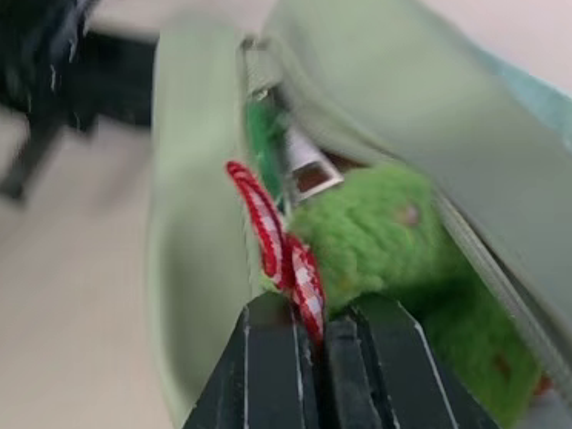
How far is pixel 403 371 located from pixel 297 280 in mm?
22

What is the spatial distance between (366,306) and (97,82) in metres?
0.184

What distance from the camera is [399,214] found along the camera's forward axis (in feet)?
0.322

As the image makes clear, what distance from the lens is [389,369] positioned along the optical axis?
2.73 inches

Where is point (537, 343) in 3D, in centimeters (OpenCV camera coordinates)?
(4.0, 2.1, 9.7)

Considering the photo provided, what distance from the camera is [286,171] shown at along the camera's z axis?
0.116 meters

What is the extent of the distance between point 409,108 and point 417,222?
40 mm

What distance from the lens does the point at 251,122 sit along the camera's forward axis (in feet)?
0.446

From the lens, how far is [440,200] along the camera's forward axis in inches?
4.11

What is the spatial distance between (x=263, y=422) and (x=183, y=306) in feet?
0.208

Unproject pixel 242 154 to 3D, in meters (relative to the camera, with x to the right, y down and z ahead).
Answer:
(-0.010, -0.013, 0.133)

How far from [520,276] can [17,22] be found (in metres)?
0.206

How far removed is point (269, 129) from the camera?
0.433 ft

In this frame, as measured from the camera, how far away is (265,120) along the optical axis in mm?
136

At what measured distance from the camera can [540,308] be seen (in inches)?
3.86

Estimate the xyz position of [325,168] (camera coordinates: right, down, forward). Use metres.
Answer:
(0.007, -0.008, 0.114)

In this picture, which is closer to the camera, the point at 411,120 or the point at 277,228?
the point at 277,228

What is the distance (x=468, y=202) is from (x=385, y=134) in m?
0.029

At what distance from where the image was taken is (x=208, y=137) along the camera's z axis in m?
0.145
